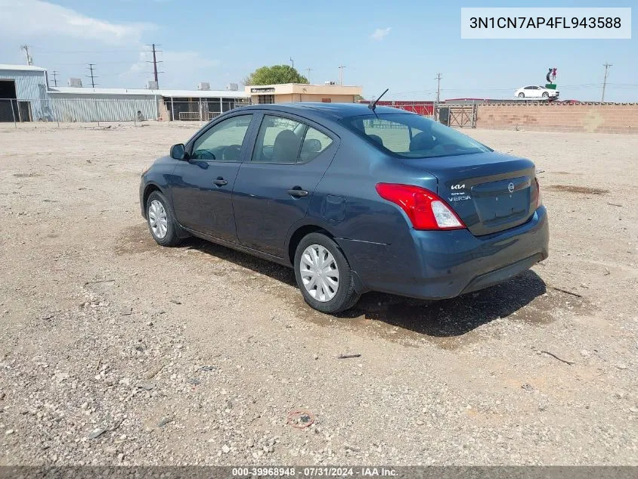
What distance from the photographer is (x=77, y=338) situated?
396 cm

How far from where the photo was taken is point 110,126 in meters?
41.0

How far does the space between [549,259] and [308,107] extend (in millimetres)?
3243

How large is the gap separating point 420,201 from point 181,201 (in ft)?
10.1

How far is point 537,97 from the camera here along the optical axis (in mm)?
59111

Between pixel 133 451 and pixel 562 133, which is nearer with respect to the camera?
pixel 133 451

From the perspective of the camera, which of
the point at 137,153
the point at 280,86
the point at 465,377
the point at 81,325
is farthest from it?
the point at 280,86

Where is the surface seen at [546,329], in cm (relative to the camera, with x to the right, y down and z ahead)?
(179, 71, 410)

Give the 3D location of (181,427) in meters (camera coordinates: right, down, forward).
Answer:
(-0.78, 1.05, 2.93)

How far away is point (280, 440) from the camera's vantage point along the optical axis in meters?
2.82

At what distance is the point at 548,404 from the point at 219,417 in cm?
195

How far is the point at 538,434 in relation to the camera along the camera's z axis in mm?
2852

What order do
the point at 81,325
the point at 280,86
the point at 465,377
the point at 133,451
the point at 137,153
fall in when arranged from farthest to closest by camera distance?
the point at 280,86 → the point at 137,153 → the point at 81,325 → the point at 465,377 → the point at 133,451

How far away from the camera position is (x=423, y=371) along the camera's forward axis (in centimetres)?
349

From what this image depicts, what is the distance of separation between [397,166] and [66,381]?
8.75ft

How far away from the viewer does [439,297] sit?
12.0 feet

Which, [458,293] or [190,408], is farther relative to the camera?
[458,293]

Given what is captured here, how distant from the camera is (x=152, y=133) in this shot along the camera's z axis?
1284 inches

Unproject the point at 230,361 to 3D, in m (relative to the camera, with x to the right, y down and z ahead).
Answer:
(-0.61, 0.85, 3.64)

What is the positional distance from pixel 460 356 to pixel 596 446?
1.08 metres

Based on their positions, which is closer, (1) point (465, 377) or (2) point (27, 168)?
(1) point (465, 377)

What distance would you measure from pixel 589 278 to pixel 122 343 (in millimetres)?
4406

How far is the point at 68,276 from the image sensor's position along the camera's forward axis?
5338 mm
